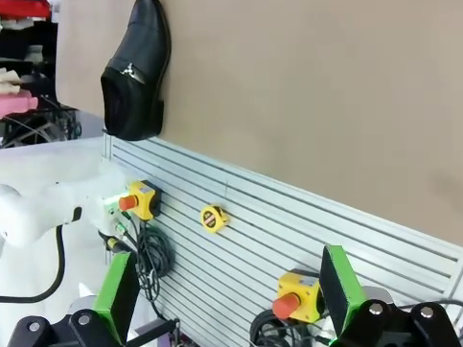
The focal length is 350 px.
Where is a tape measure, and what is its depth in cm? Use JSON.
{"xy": [214, 218], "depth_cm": 74.7}
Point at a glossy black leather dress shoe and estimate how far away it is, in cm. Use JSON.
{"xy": [132, 76], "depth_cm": 55.8}
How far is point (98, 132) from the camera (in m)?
2.71
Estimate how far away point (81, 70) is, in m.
0.83
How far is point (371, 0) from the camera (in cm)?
34.9
